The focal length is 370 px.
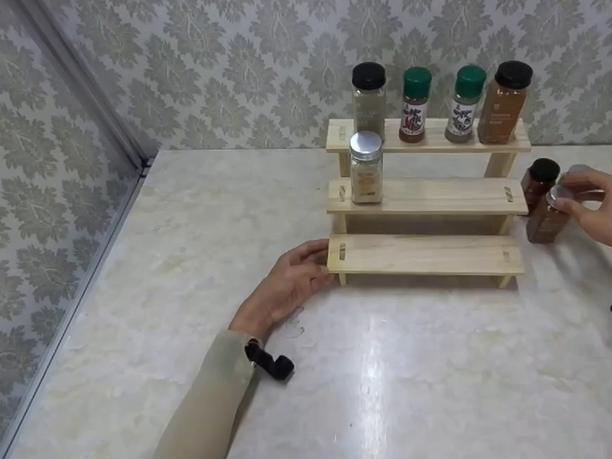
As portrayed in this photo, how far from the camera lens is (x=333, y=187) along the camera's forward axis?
571 mm

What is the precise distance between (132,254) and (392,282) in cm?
45.5

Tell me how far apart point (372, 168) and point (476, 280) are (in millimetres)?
257

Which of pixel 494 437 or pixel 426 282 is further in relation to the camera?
pixel 426 282

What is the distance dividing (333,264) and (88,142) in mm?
534

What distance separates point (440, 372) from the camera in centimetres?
49.5

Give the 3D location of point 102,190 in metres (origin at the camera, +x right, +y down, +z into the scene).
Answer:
(-0.397, -0.078, 0.793)

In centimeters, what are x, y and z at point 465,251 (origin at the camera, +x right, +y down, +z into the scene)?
(24.1, 3.3, 53.4)

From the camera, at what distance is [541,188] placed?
0.559 metres

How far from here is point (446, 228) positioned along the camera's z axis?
2.073ft

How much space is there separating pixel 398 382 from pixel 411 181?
0.289 meters

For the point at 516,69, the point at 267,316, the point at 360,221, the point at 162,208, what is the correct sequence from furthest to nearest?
the point at 162,208 → the point at 360,221 → the point at 267,316 → the point at 516,69

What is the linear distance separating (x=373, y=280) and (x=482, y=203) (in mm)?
205

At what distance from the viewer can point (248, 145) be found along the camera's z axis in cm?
81.3

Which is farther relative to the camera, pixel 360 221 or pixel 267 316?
pixel 360 221

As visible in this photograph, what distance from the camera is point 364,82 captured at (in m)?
0.468

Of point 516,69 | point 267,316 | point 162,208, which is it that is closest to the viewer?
point 516,69

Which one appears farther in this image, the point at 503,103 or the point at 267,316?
the point at 267,316

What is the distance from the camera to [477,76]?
0.437 m

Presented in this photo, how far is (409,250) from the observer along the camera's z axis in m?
0.546

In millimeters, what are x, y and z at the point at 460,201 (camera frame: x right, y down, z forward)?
(227, -41, 519)

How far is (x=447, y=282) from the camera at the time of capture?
56.5 centimetres

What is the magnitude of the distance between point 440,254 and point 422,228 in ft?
0.369
